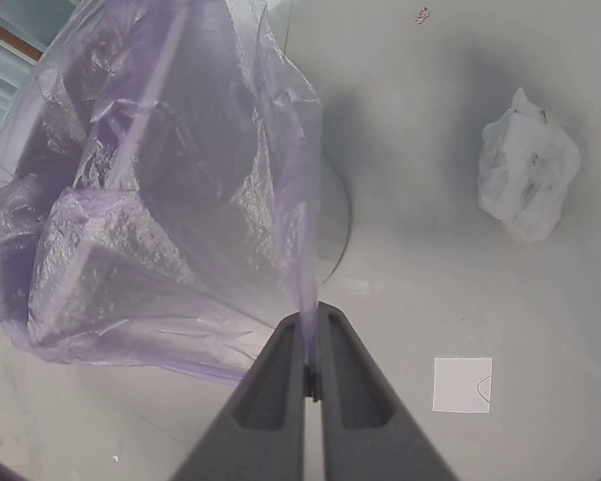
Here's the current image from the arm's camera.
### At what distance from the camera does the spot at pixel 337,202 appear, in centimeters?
I'd estimate 29.2 cm.

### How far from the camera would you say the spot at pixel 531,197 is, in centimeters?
Somewhere near 17.7 cm.

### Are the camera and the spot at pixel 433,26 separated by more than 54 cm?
Nope.

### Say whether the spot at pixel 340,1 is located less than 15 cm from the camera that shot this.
Nope.

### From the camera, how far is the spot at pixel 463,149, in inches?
Maybe 9.7 in.

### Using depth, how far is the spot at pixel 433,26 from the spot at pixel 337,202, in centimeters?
Around 25.1 cm, point to point.

